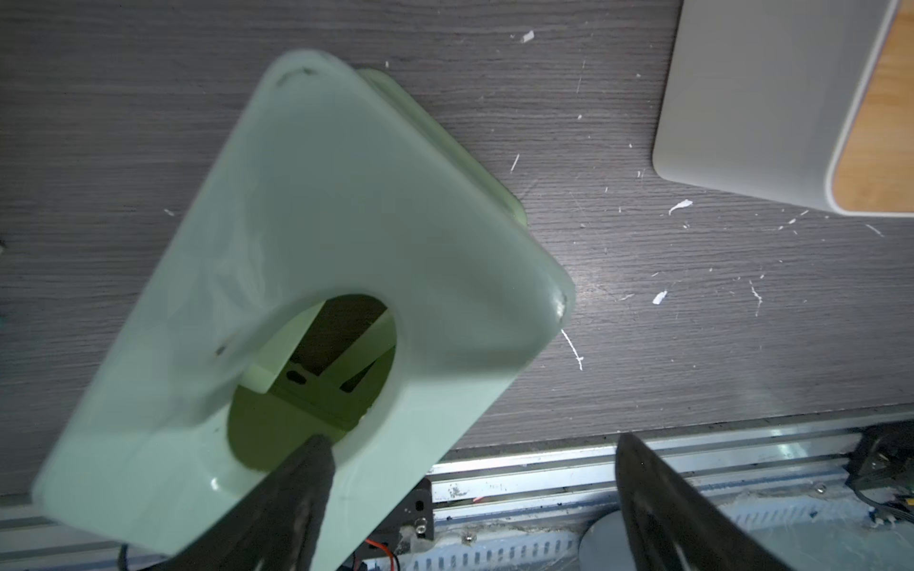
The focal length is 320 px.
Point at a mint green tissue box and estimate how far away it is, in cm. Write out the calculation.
Location: (345, 222)
Edge pixels: (159, 263), (463, 434)
Size in the image = √((463 - 159)² + (434 - 263)²) = 349 px
Real size ≈ 10.1 cm
Depth = focal length × real size / size in the image = 320 × 10.1 / 349 = 9.3 cm
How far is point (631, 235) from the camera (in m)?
0.205
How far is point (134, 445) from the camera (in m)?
0.101
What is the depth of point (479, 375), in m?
0.104
